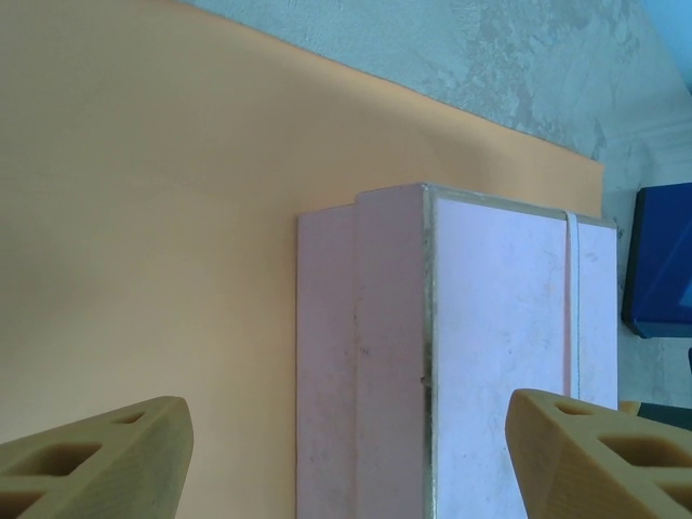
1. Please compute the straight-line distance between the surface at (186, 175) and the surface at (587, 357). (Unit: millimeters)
179
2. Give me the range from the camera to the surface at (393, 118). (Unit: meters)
0.208
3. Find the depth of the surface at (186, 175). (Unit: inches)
5.6
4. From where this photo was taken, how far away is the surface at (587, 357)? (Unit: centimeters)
18.1
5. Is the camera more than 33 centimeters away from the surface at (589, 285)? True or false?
false
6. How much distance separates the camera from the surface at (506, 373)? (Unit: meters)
0.142
